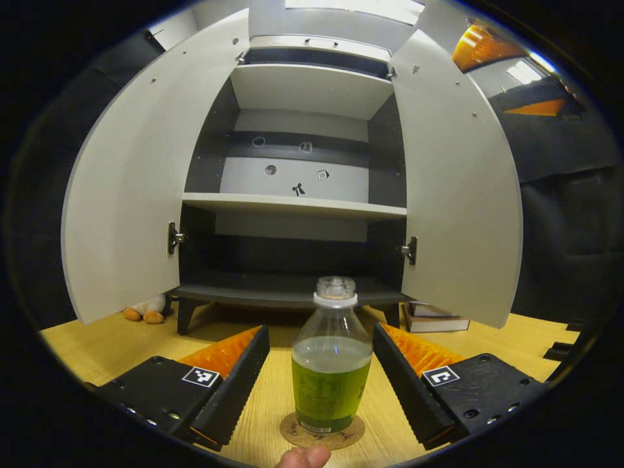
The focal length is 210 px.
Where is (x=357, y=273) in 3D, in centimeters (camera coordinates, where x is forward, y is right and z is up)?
(65.7, 14.4, -14.4)

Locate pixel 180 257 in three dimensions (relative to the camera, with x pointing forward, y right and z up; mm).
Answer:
(350, -257, -49)

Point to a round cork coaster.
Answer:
[350, 435]

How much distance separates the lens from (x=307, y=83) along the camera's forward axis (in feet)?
1.522

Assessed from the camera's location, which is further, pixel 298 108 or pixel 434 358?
pixel 298 108

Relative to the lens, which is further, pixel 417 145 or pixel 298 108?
pixel 298 108

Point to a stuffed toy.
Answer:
(143, 311)

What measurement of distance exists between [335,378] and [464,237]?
276mm

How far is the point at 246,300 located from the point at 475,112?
0.534 m

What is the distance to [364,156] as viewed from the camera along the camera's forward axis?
66.2 centimetres

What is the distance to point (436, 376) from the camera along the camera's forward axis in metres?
0.059

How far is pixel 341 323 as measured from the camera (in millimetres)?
132

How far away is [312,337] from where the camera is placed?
13.1 centimetres

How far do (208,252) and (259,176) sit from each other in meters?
0.304

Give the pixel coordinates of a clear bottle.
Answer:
(331, 377)

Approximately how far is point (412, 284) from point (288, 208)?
1.009ft

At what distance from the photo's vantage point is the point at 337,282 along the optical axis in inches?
5.75

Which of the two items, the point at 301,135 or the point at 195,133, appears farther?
the point at 301,135

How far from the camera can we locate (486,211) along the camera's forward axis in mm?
208

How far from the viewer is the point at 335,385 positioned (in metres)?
0.109
